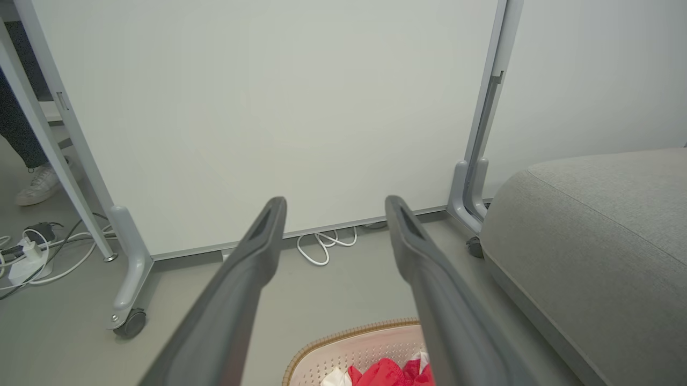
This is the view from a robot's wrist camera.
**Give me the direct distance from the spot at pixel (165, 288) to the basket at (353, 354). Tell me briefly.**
Close to 56.4 cm.

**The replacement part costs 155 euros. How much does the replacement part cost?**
The replacement part costs 155 euros.

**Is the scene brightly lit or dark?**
Brightly lit

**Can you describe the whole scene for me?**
Two grey gripper fingers reach over a light floor in an indoor room with a large white board on a wheeled frame. A pale basket holding red and white cloth sits at the bottom, with grey upholstered furniture on the right. White and dark cables lie on the floor, and part of a person's leg and shoe shows at the left edge.

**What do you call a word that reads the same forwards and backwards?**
A palindrome

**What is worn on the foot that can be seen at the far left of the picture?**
A white shoe

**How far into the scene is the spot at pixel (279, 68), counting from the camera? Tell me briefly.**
57.1 cm or so.

